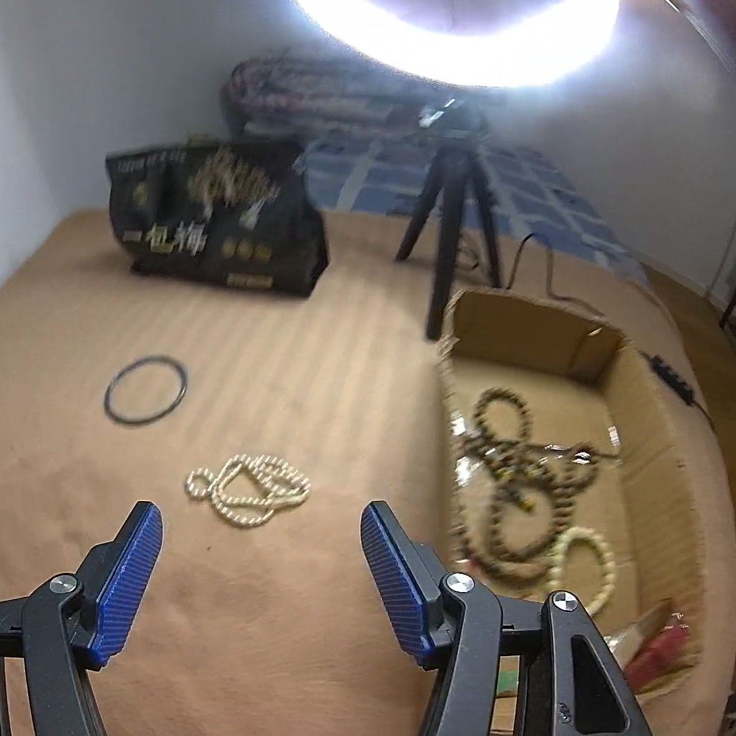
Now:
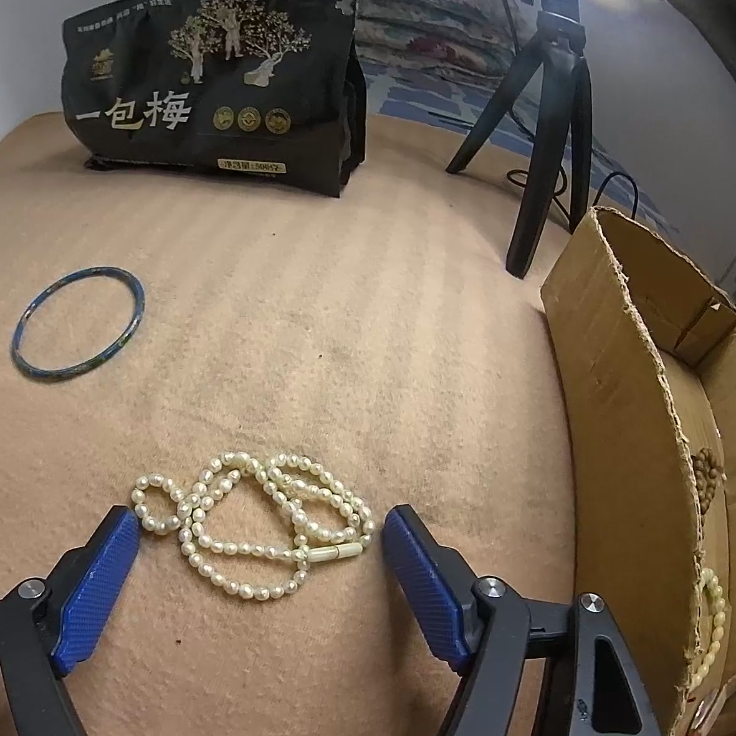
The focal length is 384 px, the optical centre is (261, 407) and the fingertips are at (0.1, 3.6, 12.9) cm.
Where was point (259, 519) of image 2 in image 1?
[249, 488]
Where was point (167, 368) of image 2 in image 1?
[204, 416]
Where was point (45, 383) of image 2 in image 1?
[132, 426]
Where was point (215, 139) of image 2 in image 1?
[224, 263]
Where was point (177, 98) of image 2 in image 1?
[196, 227]
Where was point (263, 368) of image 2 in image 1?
[254, 415]
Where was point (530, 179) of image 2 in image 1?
[437, 270]
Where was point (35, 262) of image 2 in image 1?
[110, 349]
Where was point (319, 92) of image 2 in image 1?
[287, 231]
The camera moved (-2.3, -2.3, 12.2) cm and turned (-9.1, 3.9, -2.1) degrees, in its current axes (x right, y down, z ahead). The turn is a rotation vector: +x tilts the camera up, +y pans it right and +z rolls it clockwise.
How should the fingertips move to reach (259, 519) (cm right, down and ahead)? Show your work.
Match in image 1: (249, 488)
Lens distortion: small
With the camera's turn undone = (249, 488) rotated by (9.1, -3.9, 2.1) degrees = (221, 425)
Disparity in y = 425 - 519 = -94 px
Pixels from centre = 425 - 407 = 18 px
Depth = (focal length * move down - pixels from centre * move ahead) / disparity = (384 * (-2.3) - 18 * 12.2) / (-94) = (-883.2 - 219.6) / (-94) = -1102.8 / (-94) = 11.7 cm
Right of the camera = (x - centre x) * depth / focal length = (259 - 261) * 11.7 / 384 = -0.1 cm
Down from the camera = (y - centre y) * depth / focal length = (519 - 407) * 11.7 / 384 = 3.4 cm
Offset = (right, down, depth) - fingertips = (-0.1, 3.4, 11.7) - (0.1, 3.6, 12.9) = (-0.2, -0.2, -1.2) cm
Is that point where the fingertips would close? yes
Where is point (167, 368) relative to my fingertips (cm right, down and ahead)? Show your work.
Match in image 1: (204, 416)
Lens distortion: too large to triangulate
Estimated depth ≈ 14.6 cm
Right of the camera ≈ -3.7 cm
Down from the camera ≈ -1.6 cm
Offset = (right, down, depth) - fingertips = (-3.7, -1.6, 14.6) - (0.1, 3.6, 12.9) = (-3.8, -5.2, 1.7) cm
Is that point where the fingertips would close? no
